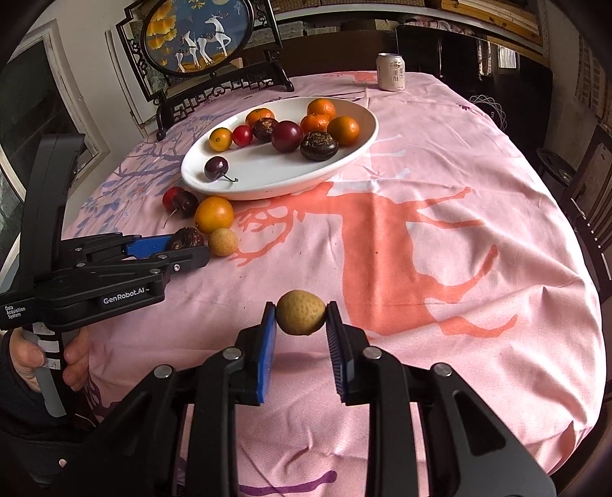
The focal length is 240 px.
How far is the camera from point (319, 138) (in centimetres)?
23.6

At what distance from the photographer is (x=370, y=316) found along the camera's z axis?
14.2 cm

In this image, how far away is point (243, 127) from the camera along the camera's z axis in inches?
11.48

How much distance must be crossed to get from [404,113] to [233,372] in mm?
402

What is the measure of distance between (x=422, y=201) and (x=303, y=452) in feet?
0.692

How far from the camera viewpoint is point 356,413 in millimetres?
102

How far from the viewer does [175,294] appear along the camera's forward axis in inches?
7.16

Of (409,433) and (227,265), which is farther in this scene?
(227,265)

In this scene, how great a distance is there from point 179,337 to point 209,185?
174 millimetres

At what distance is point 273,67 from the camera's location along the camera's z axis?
49.9 cm

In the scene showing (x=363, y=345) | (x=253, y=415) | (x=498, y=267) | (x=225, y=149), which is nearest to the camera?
(x=363, y=345)

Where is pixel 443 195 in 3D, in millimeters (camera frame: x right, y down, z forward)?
(132, -51, 190)

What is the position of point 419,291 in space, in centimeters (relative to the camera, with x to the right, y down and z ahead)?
(7.9, 2.8, 14.4)

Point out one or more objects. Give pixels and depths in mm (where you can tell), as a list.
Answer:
- tan longan (300, 312): 109 mm
- round painted screen (199, 34)

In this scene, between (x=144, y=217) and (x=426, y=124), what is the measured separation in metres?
0.425

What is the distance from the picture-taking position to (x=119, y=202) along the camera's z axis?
0.326 m

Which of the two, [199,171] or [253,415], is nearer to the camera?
[253,415]

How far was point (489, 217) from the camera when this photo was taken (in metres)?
0.162
